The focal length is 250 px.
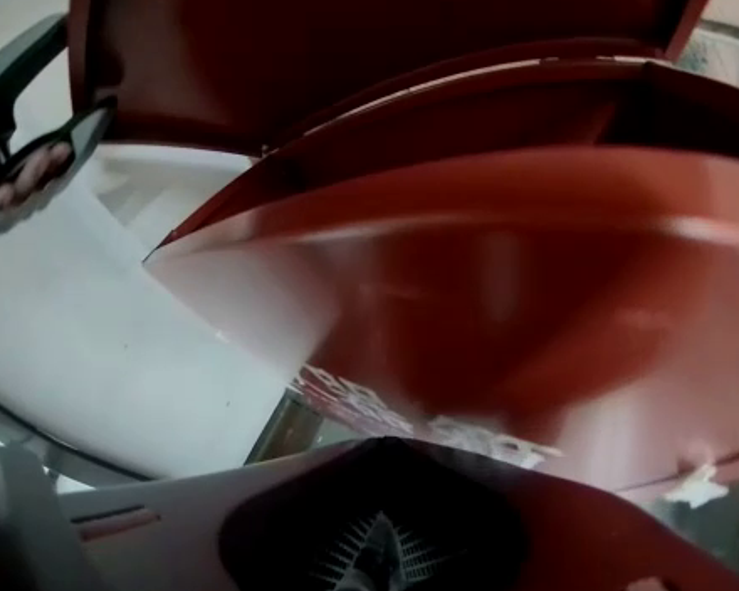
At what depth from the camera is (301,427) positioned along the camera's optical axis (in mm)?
595

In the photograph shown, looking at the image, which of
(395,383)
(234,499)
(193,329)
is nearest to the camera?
(234,499)

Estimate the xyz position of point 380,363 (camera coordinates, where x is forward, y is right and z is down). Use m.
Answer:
(0.093, 0.004, 0.025)

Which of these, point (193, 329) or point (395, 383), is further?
point (193, 329)

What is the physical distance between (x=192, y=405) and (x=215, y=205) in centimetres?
40.4

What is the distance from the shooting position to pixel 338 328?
8.9 cm

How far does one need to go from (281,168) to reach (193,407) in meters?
0.46

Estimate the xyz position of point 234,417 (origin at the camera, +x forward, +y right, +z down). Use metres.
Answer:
(0.487, -0.298, 0.260)

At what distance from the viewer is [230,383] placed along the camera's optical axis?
48.5 cm

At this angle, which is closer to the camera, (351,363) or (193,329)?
(351,363)

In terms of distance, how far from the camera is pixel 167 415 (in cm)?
37.6

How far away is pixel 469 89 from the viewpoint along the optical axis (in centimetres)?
13.2

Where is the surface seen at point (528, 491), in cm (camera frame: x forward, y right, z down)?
(5.2, 4.4, 5.5)

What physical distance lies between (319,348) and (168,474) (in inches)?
21.82

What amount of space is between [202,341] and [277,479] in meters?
0.48

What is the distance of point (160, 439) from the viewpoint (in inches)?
14.17

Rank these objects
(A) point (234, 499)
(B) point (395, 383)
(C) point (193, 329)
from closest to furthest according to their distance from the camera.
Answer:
1. (A) point (234, 499)
2. (B) point (395, 383)
3. (C) point (193, 329)

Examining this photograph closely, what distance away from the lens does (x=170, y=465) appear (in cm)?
36.6

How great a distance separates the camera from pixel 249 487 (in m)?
0.06

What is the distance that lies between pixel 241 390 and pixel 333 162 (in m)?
0.49

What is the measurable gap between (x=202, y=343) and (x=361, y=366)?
46.6 cm

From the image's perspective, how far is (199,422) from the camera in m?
0.42
